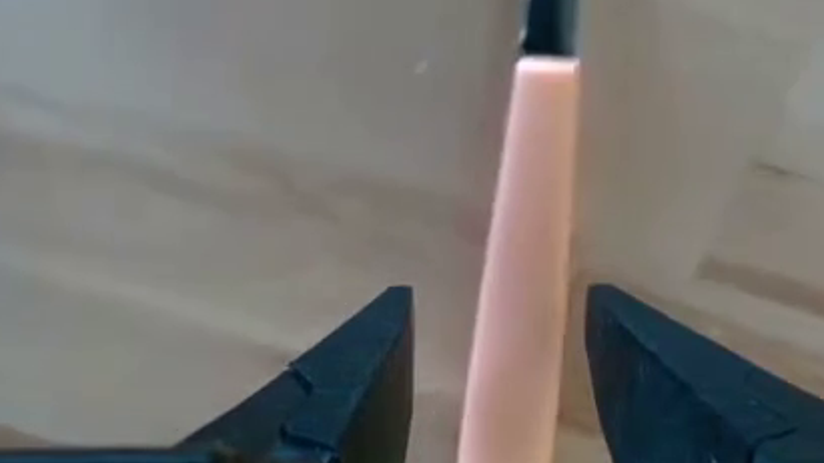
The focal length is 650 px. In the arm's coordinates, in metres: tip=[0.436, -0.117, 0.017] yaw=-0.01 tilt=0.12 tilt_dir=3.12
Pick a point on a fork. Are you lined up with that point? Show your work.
Fork: at (520, 299)
Going straight down, the gripper lands at: (513, 269)
Gap right in the picture: about 0.001 m
Gap up in the picture: about -0.006 m
Picture right, in the arm's axes = (cos(yaw), sin(yaw)) = (cos(-0.01), sin(-0.01)) = (1.000, -0.010)
Picture up, in the arm's axes = (-sin(yaw), cos(yaw)) = (0.010, 1.000)
Move = gap right * picture right + gap up * picture up = 0.001 * (1.000, -0.010) + (-0.006) * (0.010, 1.000) = (0.001, -0.006) m
New position = tip + move = (0.436, -0.117) + (0.001, -0.006) = (0.437, -0.123) m
Length of the move = sqrt(0.001^2 + (-0.006)^2) = 0.006 m
Lined up (within 0.02 m)? 0.006 < 0.02, so yes
